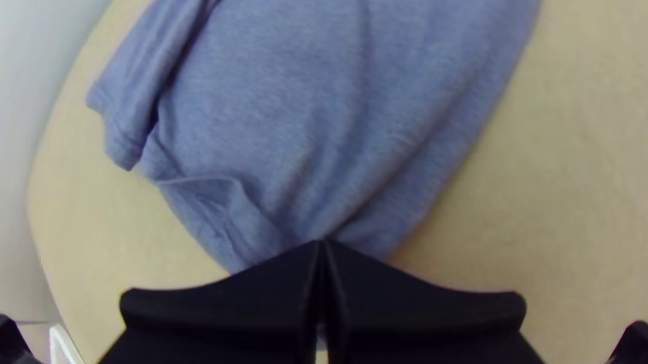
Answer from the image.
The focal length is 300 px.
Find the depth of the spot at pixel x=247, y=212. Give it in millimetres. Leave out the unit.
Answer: 148
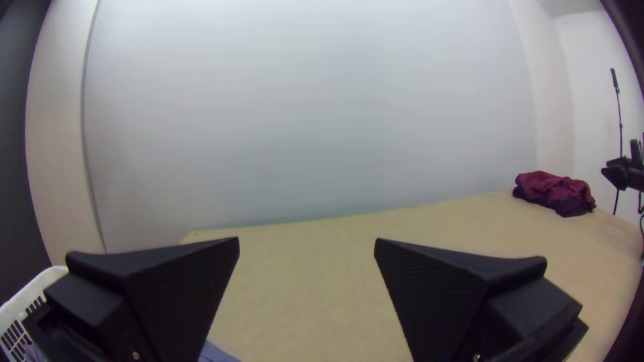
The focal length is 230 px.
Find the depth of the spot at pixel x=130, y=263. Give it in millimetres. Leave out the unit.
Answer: 46
